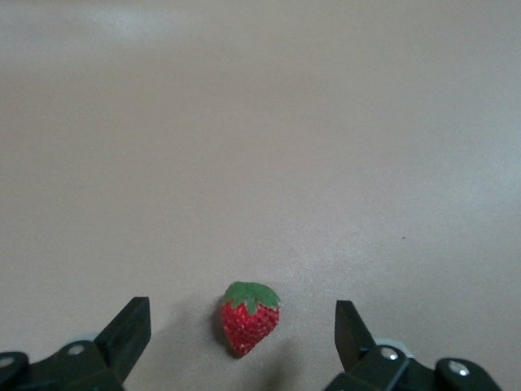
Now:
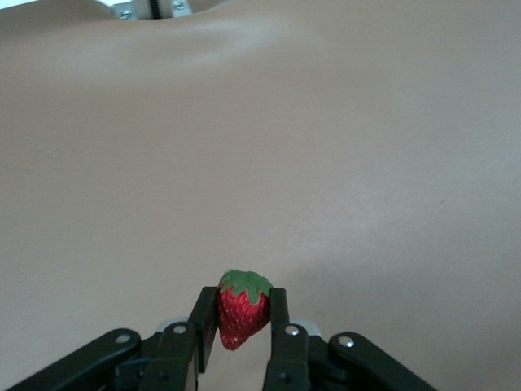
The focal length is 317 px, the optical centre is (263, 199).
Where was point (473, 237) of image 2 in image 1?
[447, 286]
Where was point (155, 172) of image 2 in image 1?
out of view
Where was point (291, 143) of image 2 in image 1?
[193, 159]
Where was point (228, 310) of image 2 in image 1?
moved
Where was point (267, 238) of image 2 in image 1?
hidden
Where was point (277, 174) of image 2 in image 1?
[166, 202]
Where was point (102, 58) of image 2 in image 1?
out of view
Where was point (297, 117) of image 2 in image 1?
[205, 126]
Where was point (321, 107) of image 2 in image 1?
[239, 114]
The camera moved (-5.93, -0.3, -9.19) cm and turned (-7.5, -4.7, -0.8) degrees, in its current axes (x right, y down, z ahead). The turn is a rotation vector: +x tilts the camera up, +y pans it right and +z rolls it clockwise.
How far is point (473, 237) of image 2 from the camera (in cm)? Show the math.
In image 1: (447, 286)
Lens distortion: small
Corrected for the turn = (447, 286) rotated by (7.5, 4.7, 0.8) degrees = (477, 249)
Parallax in y = 249 - 237 = 12 px
Pixels from centre = 249 - 199 = 50 px
Depth = (focal length * move down - pixels from centre * move ahead) / parallax = (317 * (-0.3) - 50 * (-9.19)) / 12 = (-95.1 - (-459.5)) / 12 = 364.4 / 12 = 30.4 cm
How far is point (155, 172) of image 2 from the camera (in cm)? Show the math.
In image 1: out of view, so can't triangulate
Depth by eye ~ 28.5 cm
